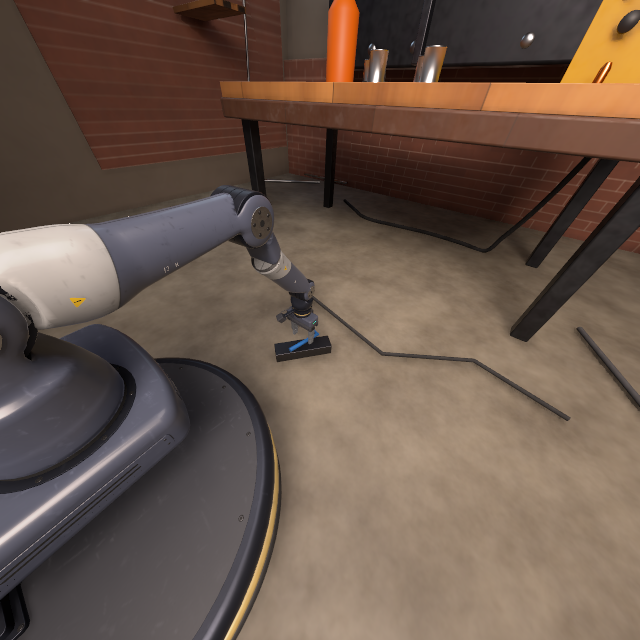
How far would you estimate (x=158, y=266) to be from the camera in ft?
0.96

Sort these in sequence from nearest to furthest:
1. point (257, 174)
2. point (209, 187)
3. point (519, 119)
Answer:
point (519, 119)
point (257, 174)
point (209, 187)

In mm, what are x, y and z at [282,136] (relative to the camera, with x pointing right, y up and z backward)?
(-465, 2276, -2884)

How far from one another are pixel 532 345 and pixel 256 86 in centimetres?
172.7

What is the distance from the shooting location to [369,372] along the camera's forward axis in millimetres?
885

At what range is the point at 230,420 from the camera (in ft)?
1.59

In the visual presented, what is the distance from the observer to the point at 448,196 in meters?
2.25

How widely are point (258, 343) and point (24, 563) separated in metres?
0.75

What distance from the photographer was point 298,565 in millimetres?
512

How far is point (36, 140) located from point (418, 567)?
2.85 meters

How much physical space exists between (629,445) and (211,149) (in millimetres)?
3333

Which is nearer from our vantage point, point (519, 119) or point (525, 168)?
point (519, 119)

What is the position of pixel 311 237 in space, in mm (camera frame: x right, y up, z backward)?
(-64, 617, -1737)

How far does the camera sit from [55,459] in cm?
25.1

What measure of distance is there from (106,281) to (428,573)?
80.1 centimetres

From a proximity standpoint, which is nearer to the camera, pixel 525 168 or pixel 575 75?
pixel 575 75

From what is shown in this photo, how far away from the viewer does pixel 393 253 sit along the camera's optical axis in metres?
1.60

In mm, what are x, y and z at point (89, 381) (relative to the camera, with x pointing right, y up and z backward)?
(-261, -70, -263)

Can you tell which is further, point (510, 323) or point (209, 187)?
point (209, 187)

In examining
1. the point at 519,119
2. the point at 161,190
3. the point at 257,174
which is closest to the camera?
the point at 519,119

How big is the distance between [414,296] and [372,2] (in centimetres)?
224.6

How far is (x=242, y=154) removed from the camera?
2598 millimetres

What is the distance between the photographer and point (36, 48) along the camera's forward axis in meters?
1.37
